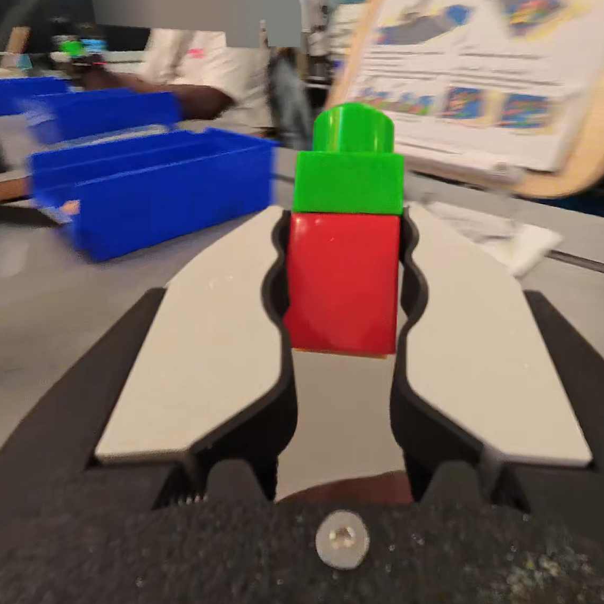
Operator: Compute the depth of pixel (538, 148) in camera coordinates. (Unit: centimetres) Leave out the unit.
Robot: 35.5
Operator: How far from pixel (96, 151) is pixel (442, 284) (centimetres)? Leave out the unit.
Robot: 71.0
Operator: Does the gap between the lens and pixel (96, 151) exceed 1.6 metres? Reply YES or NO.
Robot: NO
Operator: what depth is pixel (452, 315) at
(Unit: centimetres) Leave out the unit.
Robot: 8.4
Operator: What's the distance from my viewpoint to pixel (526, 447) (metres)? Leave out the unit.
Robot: 0.063
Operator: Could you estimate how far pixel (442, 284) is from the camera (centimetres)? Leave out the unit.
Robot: 9.1
